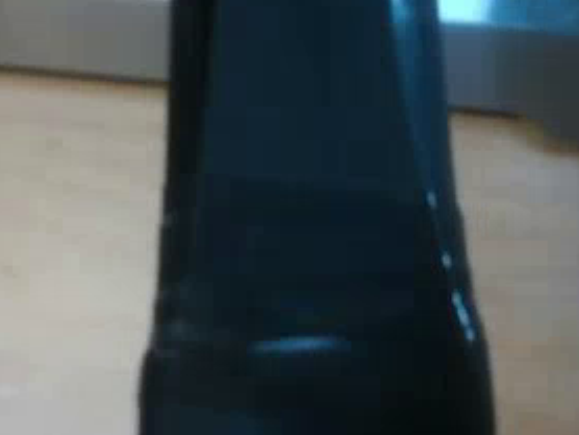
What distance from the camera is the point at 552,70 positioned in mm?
263

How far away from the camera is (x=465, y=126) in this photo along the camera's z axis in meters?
0.310

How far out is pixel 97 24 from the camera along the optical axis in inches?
10.54

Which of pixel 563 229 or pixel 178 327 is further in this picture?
pixel 563 229

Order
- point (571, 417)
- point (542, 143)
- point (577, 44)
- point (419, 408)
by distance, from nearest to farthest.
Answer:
point (419, 408) → point (577, 44) → point (571, 417) → point (542, 143)

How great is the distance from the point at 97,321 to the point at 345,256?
0.683 feet

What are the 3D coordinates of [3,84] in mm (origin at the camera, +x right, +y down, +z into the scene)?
(-70, -32, 316)

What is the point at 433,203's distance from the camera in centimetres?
9.9

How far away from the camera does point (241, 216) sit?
96 mm

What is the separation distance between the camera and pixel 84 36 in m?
0.271

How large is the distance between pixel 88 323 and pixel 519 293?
10.1cm

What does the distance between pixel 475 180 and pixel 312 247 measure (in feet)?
0.707

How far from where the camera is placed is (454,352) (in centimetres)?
9.4

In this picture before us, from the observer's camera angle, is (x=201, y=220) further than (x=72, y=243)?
No

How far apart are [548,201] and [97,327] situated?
0.363 ft

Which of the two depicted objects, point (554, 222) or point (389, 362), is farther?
point (554, 222)

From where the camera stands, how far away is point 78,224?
30.5 centimetres

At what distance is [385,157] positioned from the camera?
0.324 feet

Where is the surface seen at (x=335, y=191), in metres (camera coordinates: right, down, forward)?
(0.003, -0.002, 0.097)

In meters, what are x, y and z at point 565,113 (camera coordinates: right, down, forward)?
(0.059, -0.022, 0.275)

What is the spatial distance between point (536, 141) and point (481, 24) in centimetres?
5.9

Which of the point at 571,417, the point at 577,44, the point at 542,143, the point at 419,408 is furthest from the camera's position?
the point at 542,143

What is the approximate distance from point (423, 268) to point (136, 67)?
19.1 centimetres
